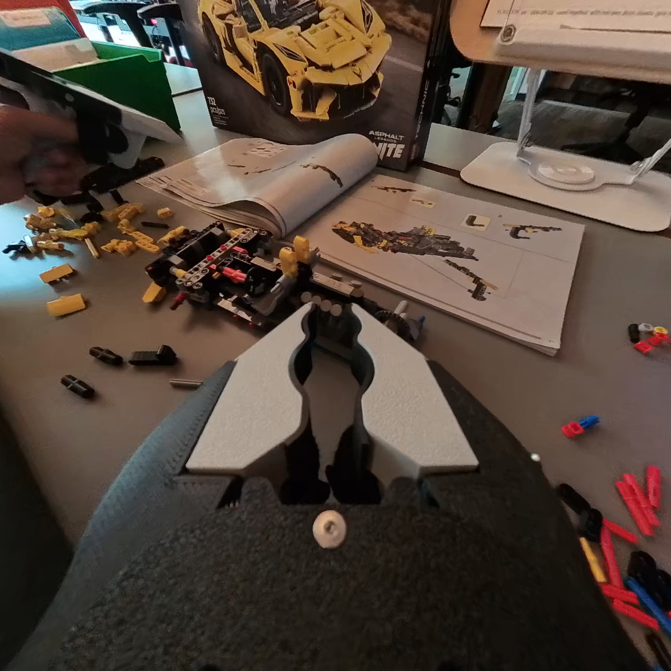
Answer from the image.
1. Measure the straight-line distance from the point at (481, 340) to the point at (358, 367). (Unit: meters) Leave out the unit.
0.148
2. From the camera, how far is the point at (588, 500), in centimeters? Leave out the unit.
14.9
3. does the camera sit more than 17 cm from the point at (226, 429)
No.
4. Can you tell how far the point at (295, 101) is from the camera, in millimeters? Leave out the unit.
405
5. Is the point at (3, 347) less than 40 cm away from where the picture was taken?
Yes.
